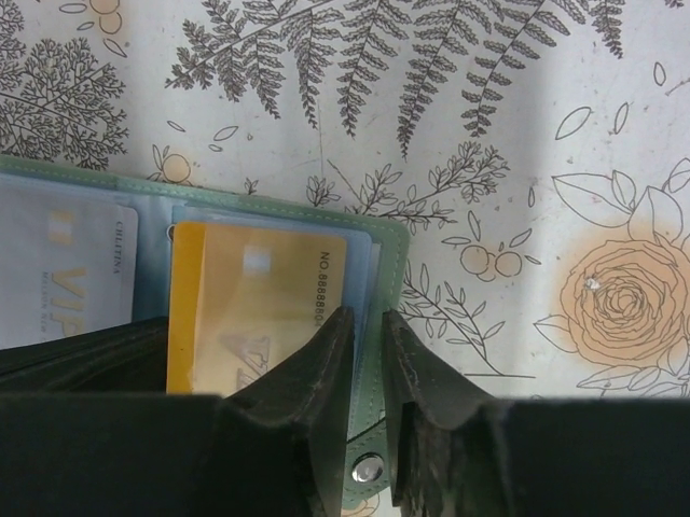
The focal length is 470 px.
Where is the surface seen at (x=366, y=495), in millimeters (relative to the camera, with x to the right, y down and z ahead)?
(8, 86, 166)

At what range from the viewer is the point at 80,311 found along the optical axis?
0.166 m

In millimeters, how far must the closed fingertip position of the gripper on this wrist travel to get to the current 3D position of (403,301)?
15

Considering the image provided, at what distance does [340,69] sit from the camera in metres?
0.146

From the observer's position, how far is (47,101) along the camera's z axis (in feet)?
0.554

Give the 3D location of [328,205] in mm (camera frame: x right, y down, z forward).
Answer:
(-5, -17, 154)

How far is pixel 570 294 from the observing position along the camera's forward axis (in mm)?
142

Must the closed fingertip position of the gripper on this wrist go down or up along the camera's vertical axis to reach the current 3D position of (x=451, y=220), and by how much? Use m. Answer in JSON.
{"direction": "up", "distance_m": 0.032}

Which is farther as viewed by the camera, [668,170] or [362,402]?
[362,402]

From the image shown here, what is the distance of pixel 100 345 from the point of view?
0.453 ft

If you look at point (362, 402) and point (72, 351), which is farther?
point (362, 402)

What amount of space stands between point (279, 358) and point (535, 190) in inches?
3.79

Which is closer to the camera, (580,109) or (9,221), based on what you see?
(580,109)

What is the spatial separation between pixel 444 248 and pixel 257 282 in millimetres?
60

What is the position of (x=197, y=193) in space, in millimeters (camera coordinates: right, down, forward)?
(-50, -22, 162)

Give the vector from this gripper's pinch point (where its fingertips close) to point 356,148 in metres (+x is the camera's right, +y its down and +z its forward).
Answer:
(-0.003, -0.055, 0.000)

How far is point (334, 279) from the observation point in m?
0.147

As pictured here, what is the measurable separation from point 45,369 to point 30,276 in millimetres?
65

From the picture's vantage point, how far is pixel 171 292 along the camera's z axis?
0.147 meters

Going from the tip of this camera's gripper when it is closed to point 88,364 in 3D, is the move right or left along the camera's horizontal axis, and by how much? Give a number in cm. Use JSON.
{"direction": "left", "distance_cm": 7.5}

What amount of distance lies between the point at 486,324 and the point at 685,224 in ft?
0.215

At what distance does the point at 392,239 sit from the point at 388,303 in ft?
0.069

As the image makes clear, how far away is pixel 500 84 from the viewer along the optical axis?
0.450ft

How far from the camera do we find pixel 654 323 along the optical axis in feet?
0.453

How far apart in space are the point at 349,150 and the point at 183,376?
0.296 ft
